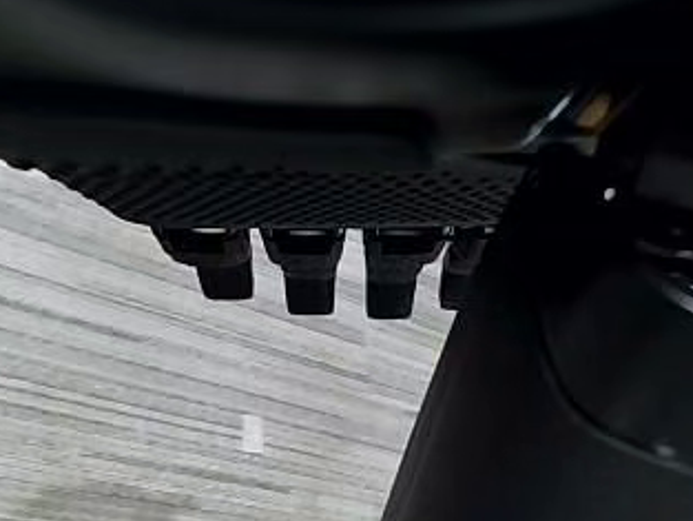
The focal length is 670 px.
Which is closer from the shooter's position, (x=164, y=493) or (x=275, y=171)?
(x=275, y=171)

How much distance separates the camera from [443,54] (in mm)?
55

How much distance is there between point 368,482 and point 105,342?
1.014ft

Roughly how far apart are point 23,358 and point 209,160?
0.596m

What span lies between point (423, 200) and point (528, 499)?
1.72 inches

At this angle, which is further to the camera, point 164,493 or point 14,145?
point 164,493

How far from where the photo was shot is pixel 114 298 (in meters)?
0.675

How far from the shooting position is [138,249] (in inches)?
28.39

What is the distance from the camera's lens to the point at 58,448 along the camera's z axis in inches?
22.28

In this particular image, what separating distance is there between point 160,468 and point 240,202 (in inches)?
22.25

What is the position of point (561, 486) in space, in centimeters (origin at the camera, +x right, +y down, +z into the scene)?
(2.0, 2.0, 5.9)

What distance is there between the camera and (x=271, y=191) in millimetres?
92

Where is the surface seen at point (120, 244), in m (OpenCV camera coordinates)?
(-0.234, -0.015, 0.711)

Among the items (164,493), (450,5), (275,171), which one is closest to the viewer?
(450,5)

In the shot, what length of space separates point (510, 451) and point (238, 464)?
2.038ft

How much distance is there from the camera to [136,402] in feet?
2.051

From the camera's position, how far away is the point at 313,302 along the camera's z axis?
0.182m

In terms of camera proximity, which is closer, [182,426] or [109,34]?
[109,34]

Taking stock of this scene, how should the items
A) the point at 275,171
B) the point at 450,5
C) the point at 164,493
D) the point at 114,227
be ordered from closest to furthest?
the point at 450,5
the point at 275,171
the point at 164,493
the point at 114,227

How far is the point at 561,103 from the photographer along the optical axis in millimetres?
60

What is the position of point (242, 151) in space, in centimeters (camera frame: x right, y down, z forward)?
(-1.0, -1.1, 7.0)

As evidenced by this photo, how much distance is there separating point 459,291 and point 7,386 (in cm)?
52.6

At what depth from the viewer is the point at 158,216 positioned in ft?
0.323
